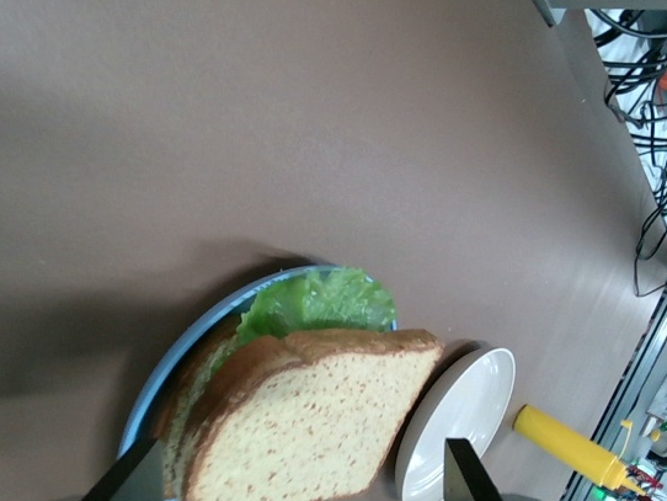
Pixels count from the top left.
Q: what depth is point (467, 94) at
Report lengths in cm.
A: Approx. 33.9 cm
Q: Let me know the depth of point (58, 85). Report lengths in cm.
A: Approx. 17.0 cm
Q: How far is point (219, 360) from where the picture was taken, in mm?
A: Approx. 220 mm
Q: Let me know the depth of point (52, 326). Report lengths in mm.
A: Approx. 196 mm
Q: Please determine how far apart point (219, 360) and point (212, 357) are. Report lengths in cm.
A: Approx. 0.5 cm
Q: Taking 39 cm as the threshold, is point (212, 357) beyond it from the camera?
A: No
